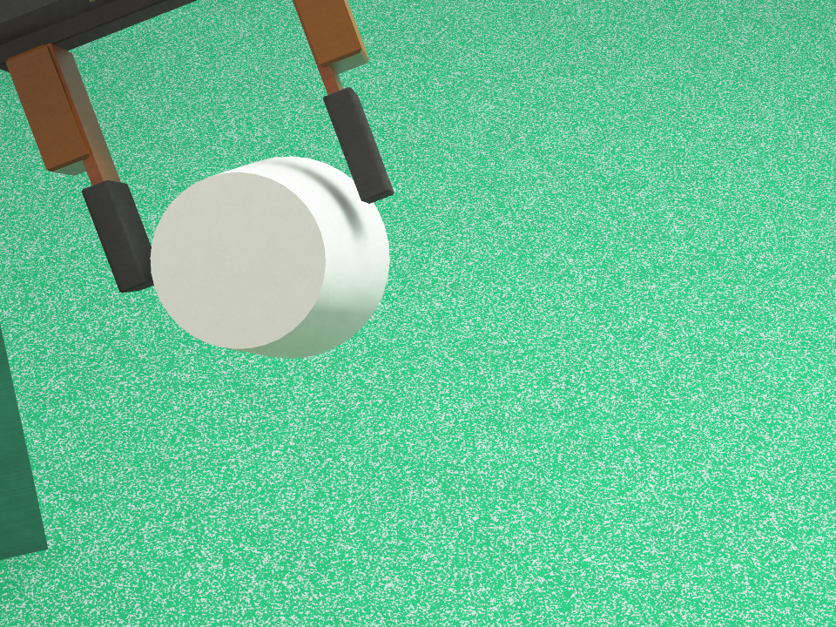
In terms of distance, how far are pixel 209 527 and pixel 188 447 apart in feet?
0.502

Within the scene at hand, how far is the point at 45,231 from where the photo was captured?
7.541 ft

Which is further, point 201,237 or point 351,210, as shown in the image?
point 351,210

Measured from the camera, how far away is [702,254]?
2264 mm

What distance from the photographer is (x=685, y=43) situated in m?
2.850

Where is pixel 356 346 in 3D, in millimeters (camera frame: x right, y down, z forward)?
(-89, 47, 2071)

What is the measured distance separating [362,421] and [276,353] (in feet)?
4.925

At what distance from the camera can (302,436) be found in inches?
75.43

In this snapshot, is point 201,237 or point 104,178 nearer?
point 201,237

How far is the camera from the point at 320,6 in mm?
433

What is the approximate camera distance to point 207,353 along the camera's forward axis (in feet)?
6.738

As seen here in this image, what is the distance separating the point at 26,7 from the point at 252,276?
108 mm

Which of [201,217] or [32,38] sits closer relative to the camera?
[201,217]

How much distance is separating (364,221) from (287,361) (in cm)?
158.7

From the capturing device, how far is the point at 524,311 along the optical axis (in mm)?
2142

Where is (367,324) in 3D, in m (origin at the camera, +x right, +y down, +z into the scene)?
(-0.074, 0.016, 2.113)

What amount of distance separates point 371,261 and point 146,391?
1568 millimetres

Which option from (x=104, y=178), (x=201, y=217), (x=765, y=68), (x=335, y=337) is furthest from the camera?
(x=765, y=68)

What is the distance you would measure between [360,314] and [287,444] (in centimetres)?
144.4

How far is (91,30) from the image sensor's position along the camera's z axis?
0.443 metres

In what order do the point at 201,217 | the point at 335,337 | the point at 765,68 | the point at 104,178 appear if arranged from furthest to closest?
the point at 765,68, the point at 335,337, the point at 104,178, the point at 201,217

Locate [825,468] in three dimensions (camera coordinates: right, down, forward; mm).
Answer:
(537, 204, 1878)

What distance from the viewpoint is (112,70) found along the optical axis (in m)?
2.736
